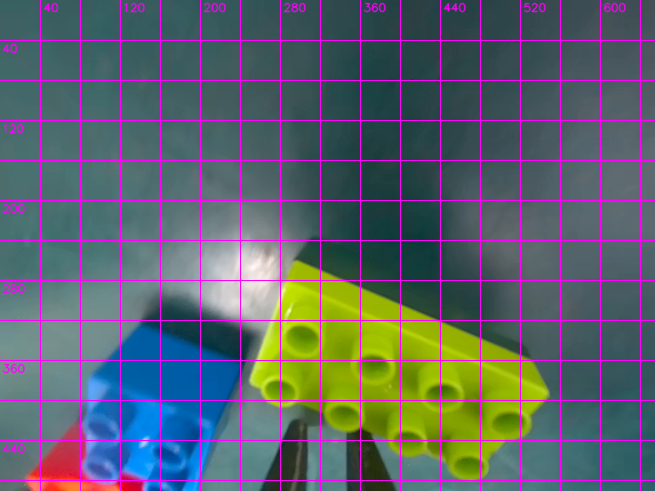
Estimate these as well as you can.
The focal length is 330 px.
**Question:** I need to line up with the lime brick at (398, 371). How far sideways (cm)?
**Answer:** Right: 1.8 centimeters.

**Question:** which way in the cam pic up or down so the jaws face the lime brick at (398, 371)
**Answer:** Up.

